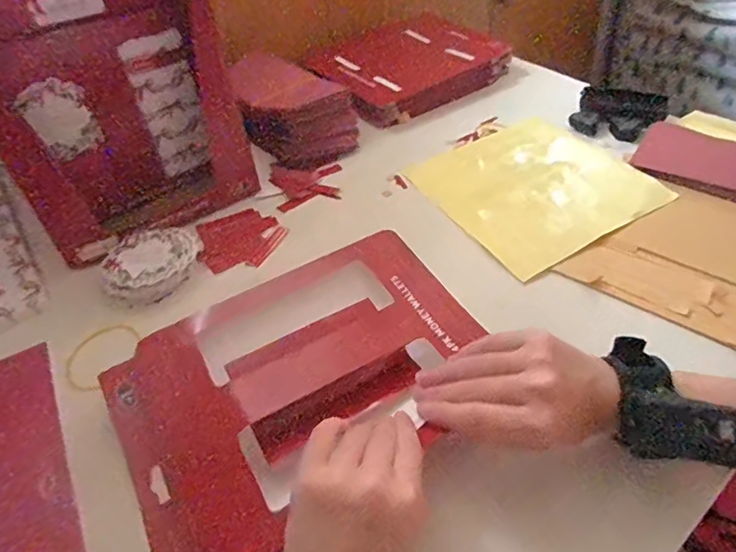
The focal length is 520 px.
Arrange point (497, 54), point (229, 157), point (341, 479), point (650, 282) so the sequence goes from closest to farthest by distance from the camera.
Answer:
1. point (341, 479)
2. point (650, 282)
3. point (229, 157)
4. point (497, 54)

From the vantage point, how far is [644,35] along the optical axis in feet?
4.112

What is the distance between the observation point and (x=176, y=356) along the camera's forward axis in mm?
404

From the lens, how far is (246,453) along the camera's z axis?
1.130 ft

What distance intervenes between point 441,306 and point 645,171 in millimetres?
321

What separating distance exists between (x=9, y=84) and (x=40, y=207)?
104 mm

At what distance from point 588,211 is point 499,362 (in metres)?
0.275

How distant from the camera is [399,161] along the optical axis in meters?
0.623

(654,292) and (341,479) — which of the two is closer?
(341,479)

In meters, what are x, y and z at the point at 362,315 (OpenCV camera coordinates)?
(-0.003, 0.031, 0.423)

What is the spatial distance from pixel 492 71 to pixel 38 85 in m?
0.566

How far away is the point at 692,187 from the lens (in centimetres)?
52.6

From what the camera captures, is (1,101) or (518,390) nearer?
(518,390)

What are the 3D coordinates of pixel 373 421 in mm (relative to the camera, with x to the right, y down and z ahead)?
(5, 93, 339)

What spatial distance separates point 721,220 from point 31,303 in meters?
0.649

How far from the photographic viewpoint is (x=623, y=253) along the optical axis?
471 millimetres

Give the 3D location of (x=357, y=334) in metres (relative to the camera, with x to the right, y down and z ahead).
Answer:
(-0.007, 0.046, 0.412)

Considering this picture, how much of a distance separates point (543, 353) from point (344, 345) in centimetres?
15.9

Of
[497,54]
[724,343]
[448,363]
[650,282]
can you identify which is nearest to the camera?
[448,363]

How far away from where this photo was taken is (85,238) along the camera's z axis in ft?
1.685

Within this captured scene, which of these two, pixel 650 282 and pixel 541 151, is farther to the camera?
pixel 541 151

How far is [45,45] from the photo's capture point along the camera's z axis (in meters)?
0.464

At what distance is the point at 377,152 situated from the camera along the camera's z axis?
64.4 cm
